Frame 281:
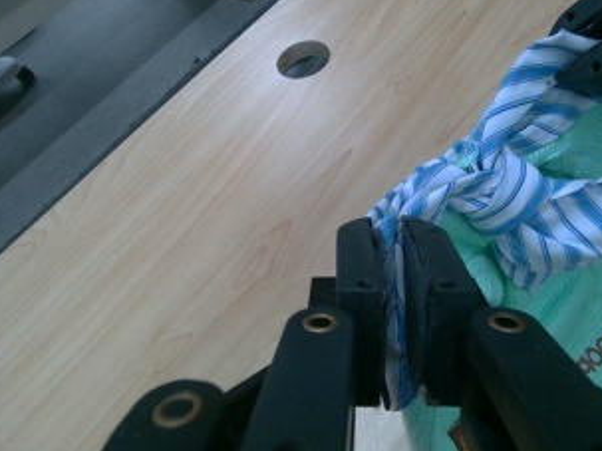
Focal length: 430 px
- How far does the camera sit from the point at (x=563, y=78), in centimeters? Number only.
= 12.4
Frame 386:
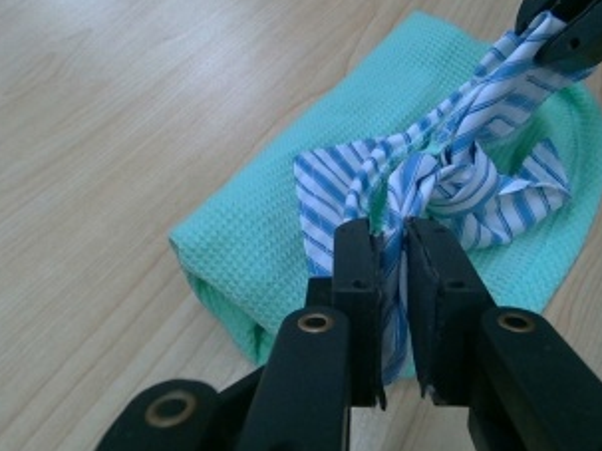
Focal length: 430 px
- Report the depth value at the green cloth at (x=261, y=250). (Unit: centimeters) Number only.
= 14.3
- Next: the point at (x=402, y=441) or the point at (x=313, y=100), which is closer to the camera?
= point at (x=402, y=441)
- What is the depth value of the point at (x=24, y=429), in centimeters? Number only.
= 16.1
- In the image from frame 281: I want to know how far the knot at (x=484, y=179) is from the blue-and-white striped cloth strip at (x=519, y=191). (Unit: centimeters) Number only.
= 0.9
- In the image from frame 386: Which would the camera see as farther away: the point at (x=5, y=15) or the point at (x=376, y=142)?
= point at (x=5, y=15)
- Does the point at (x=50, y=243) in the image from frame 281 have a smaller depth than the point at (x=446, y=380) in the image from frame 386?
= no
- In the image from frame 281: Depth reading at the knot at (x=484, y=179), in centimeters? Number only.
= 10.0
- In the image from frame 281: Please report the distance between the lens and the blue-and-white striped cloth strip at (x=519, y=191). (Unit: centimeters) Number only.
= 9.9
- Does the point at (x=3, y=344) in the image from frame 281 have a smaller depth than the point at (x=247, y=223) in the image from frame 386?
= no
